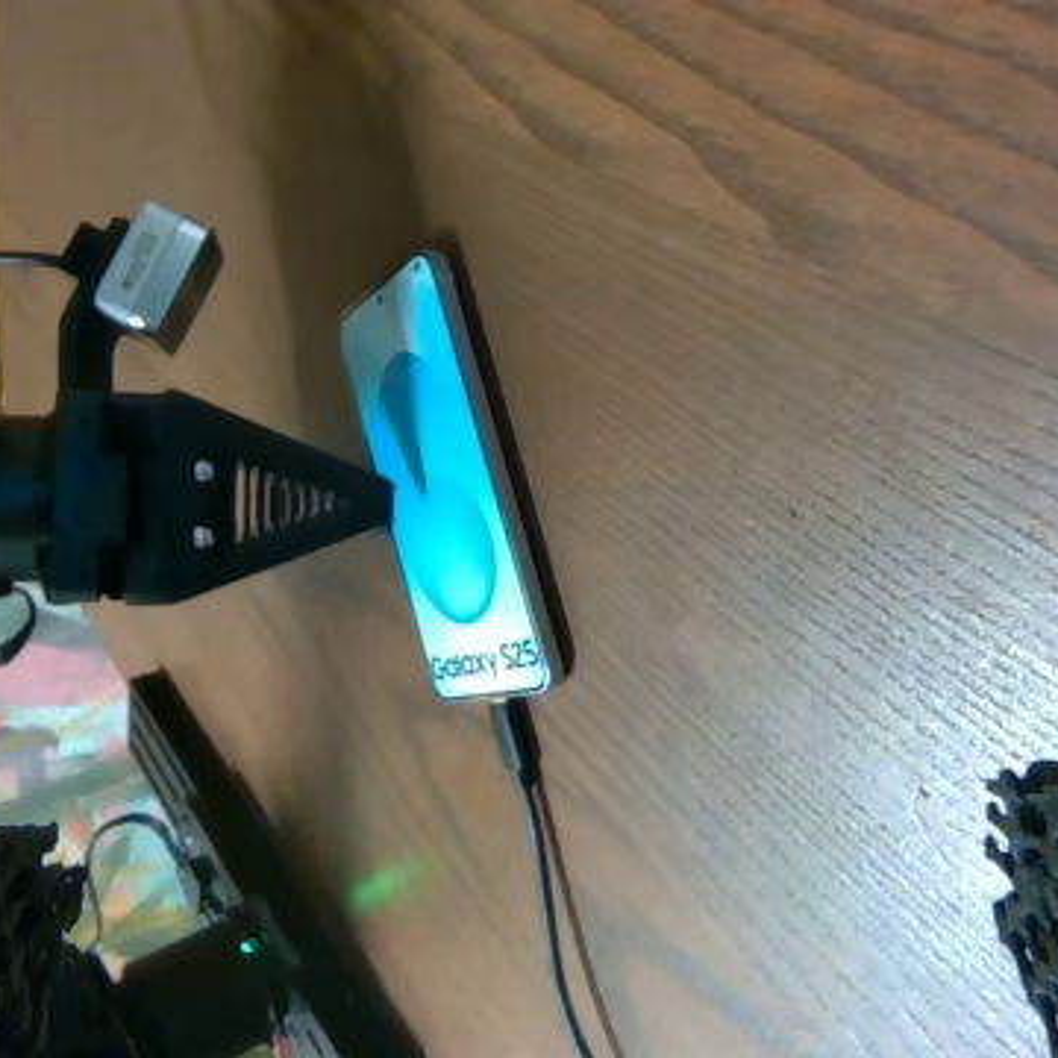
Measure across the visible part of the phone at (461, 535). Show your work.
Physical span ≈ 14.2 cm
Opposite edges: (391, 279), (506, 695)
Span in the image = sqrt((506 - 391)^2 + (695 - 279)^2) = 432 px
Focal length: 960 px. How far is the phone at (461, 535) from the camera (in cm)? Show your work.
Distance from the camera = focal length * physical span / span in the image = 960 * 14.2 / 432 = 31.6 cm
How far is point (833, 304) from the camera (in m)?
0.207
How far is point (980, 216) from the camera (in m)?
0.180
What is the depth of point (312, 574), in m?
0.418
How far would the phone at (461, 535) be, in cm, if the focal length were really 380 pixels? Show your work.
Distance from the camera = focal length * physical span / span in the image = 380 * 14.2 / 432 = 12.5 cm
